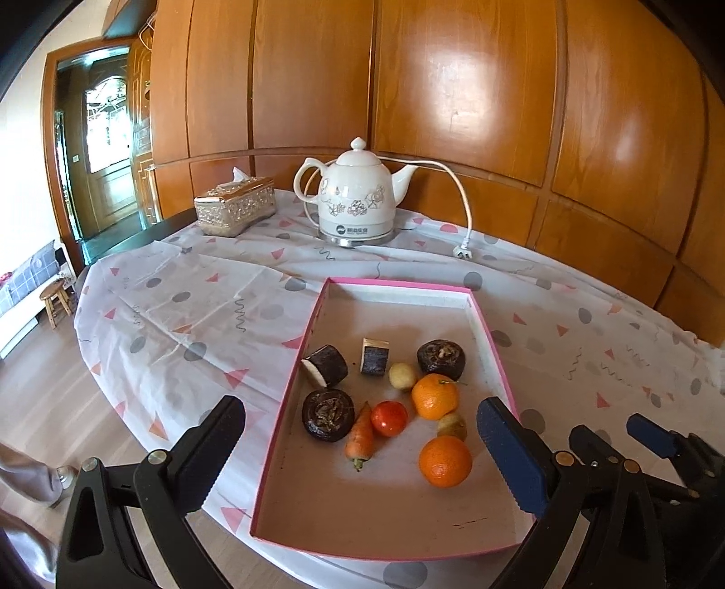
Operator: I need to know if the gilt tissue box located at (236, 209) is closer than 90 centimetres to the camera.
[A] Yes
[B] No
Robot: A
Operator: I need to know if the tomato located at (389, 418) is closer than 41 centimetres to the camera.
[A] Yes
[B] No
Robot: A
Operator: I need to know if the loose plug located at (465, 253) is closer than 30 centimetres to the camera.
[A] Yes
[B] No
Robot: B
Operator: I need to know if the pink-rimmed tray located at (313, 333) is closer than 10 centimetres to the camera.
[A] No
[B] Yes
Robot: A
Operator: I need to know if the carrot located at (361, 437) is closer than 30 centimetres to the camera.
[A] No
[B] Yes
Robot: B
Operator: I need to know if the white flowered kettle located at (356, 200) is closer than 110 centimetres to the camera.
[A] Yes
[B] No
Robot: A
